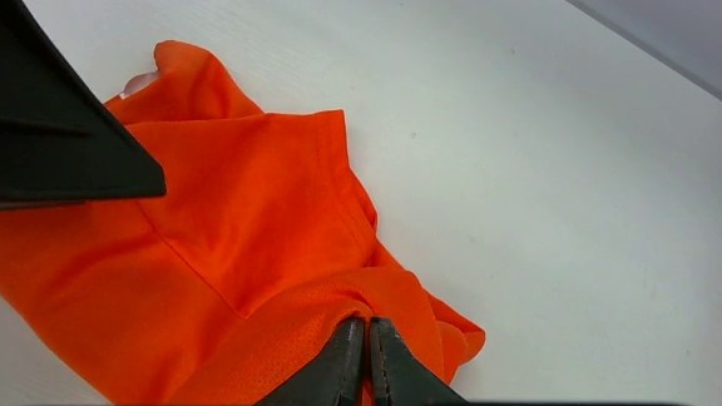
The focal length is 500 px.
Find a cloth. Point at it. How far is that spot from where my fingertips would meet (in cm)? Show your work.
Where the fingertips would meet: at (365, 327), depth ~ 14.9 cm
Cloth: at (192, 297), depth ~ 24.7 cm
Ahead = object depth - fingertip depth = 24.7 - 14.9 = 9.8 cm
Right of the fingertips ~ -8.7 cm
Down from the fingertips ~ -0.1 cm
Straight-line distance = sqrt(ahead**2 + right**2 + down**2) = sqrt(9.8**2 + (-8.7)**2 + (-0.1)**2) = 13.1 cm
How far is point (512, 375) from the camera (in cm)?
31.1
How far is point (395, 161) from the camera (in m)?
0.335
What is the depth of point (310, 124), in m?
0.295
